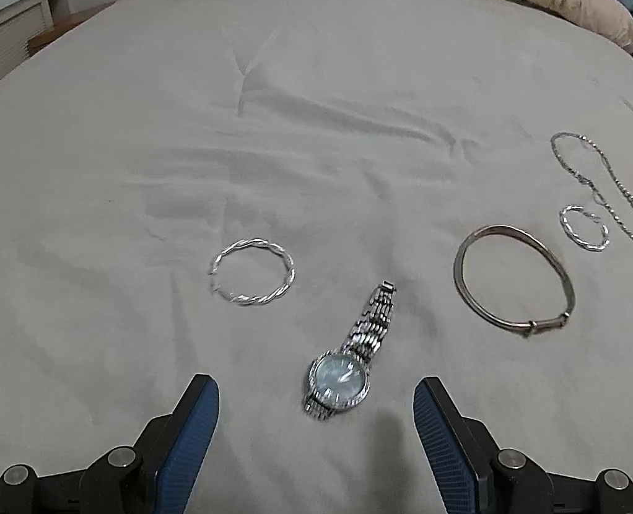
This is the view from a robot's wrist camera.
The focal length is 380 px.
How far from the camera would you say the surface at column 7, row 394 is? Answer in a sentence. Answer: I'd say 0.129 meters.
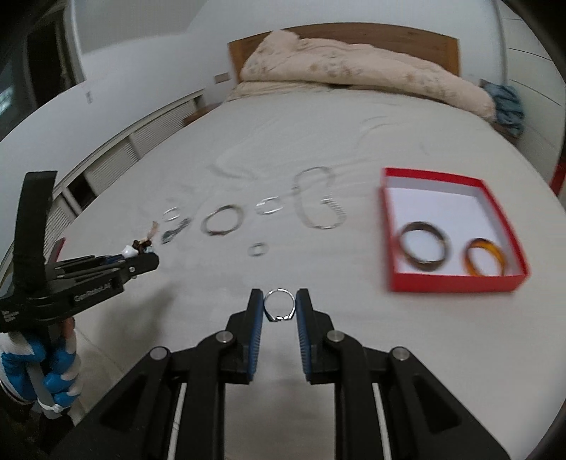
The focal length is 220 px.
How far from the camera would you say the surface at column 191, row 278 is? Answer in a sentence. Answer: I'd say 0.278 meters.
